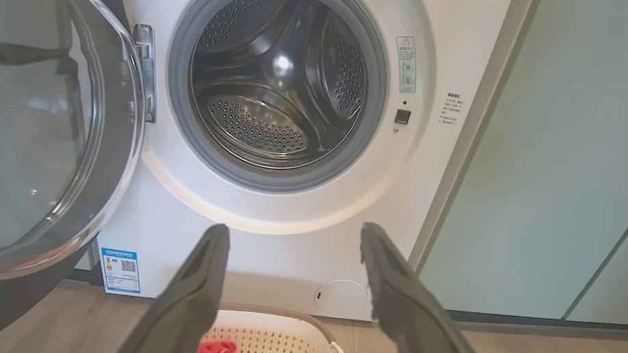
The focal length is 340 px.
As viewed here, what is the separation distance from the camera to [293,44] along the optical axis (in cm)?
50.3

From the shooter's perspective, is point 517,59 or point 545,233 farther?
point 545,233

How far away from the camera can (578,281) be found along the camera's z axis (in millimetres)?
748

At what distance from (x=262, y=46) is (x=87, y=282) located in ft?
2.018

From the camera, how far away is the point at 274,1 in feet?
1.559

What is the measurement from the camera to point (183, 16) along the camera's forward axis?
1.585ft

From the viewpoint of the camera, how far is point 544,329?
87.2 cm

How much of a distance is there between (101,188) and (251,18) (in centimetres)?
30.3

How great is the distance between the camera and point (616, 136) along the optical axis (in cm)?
59.2

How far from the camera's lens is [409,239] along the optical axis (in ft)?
2.133

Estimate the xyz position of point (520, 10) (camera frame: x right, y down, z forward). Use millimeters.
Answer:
(294, -236, 491)

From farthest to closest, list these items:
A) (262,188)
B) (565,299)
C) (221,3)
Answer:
(565,299), (262,188), (221,3)

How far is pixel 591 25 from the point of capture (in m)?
0.507

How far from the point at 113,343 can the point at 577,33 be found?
95.0cm

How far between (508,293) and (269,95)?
0.668 metres

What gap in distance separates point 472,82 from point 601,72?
21.9 cm

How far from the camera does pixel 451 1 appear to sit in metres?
0.474

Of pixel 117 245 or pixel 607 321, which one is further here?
pixel 607 321

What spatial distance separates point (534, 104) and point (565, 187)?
0.193m

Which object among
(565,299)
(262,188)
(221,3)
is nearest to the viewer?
(221,3)

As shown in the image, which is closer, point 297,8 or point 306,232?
point 297,8

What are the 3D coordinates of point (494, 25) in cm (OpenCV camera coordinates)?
(25.5, -21.4, 49.0)

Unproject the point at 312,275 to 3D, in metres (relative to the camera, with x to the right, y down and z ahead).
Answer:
(-0.002, 0.203, 0.681)
